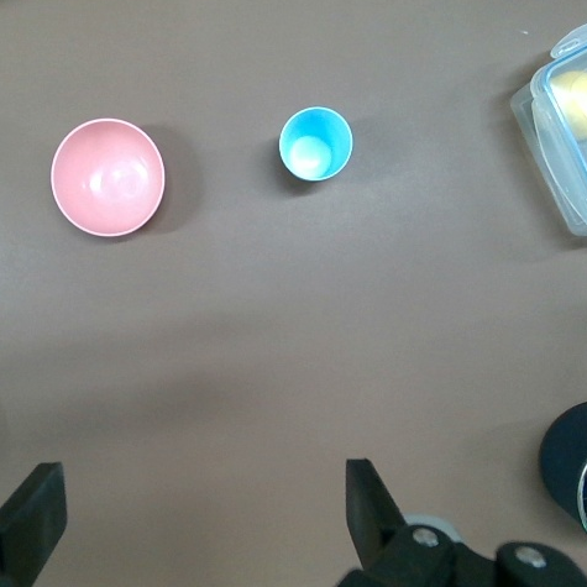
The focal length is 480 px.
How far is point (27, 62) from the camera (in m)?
0.595
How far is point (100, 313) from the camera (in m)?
0.620
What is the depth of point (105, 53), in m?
0.587
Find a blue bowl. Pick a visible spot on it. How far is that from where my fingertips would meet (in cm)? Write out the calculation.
Where the fingertips would meet: pixel (207, 466), depth ≈ 16.4 cm
Blue bowl: pixel (316, 141), depth ≈ 56.6 cm
Forward = object depth - fingertip depth = 56.6 - 16.4 = 40.2 cm
Right of the fingertips ≈ 10.3 cm
Down from the fingertips ≈ -23.9 cm
Straight-line distance = √(forward² + right² + down²) = √(40.2² + 10.3² + (-23.9)²) = 47.9 cm
